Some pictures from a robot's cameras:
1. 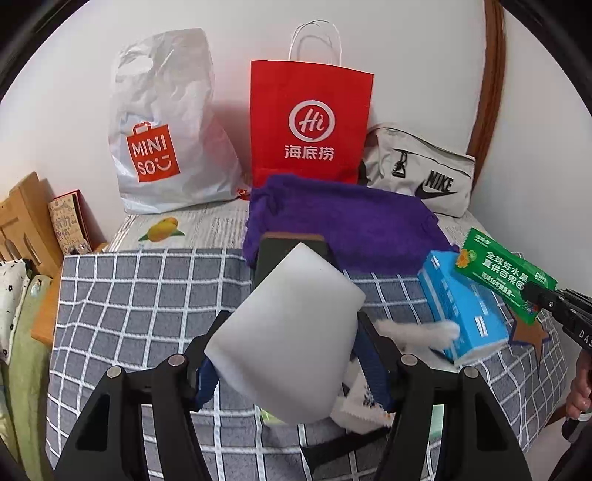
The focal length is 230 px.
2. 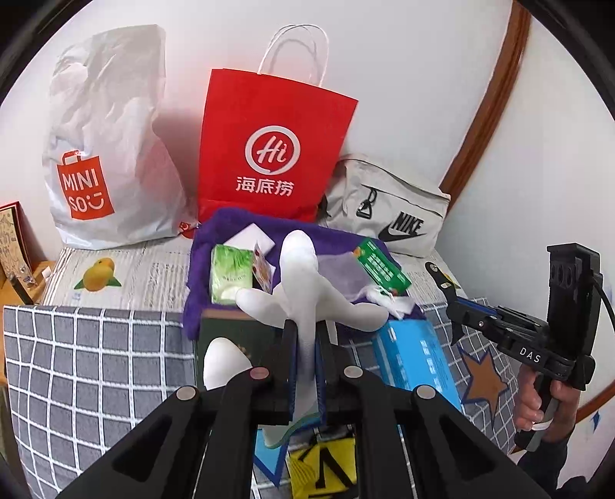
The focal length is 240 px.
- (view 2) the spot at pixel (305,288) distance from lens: 11.2 cm
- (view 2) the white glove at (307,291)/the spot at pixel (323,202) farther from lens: The spot at pixel (323,202)
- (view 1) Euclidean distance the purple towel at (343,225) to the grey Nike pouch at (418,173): 23.5 cm
